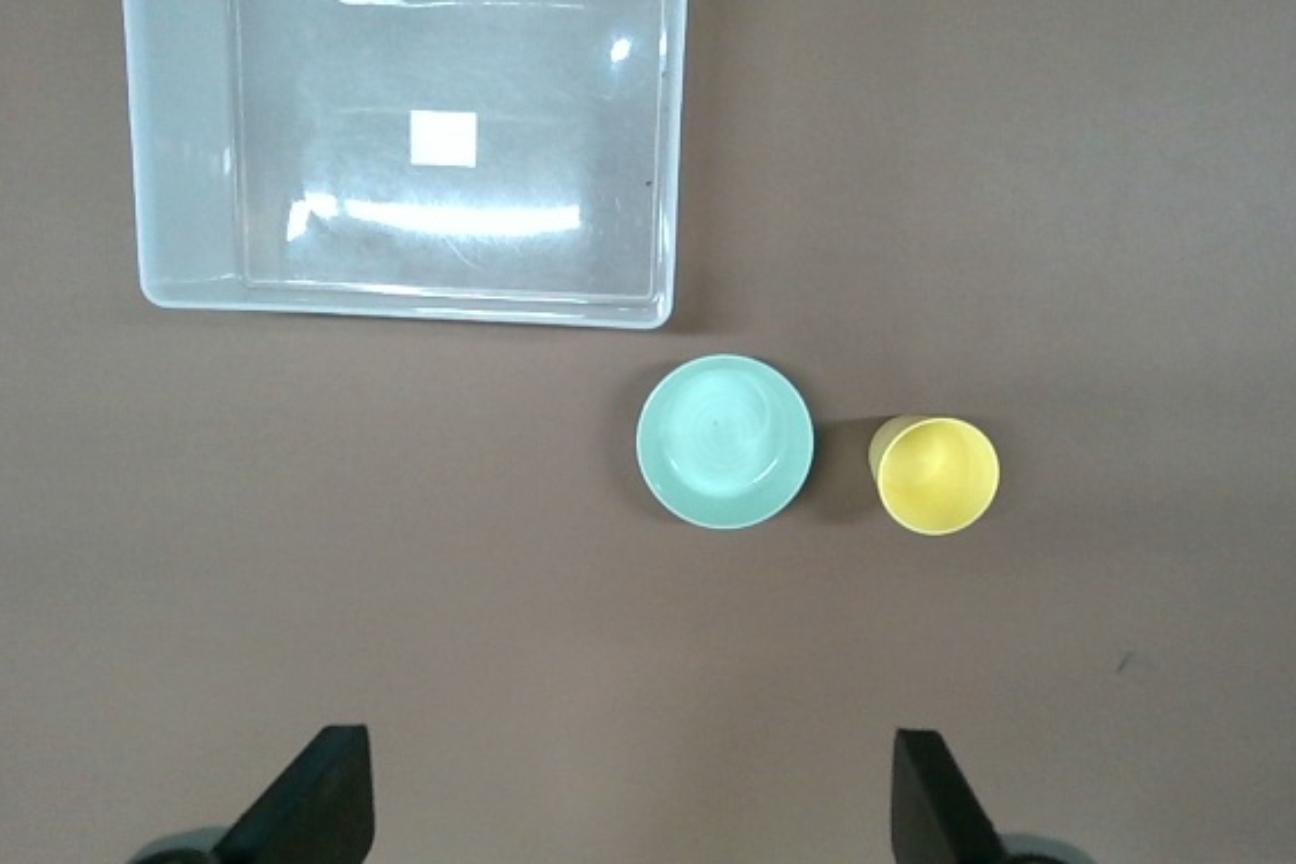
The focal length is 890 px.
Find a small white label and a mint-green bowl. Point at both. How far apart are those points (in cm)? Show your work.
Small white label: at (442, 136), depth: about 60.9 cm
Mint-green bowl: at (722, 437), depth: about 64.9 cm
Offset across the image: about 28.3 cm
Depth offset = 64.9 - 60.9 = 4.0 cm
Total distance = sqrt(offset across the image^2 + depth offset^2) = sqrt(28.3^2 + 4.0^2) = 28.6 cm
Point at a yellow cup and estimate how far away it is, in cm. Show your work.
Location: (934, 465)
Edges: (934, 419), (934, 534)
Span in pixels = 534 - 419 = 115 px
Actual span: about 7.7 cm
Distance = focal length * actual span / span in pixels = 890 * 7.7 / 115 = 59.6 cm
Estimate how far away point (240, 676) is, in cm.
68.0
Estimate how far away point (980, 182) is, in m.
0.616
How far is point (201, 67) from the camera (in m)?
0.571
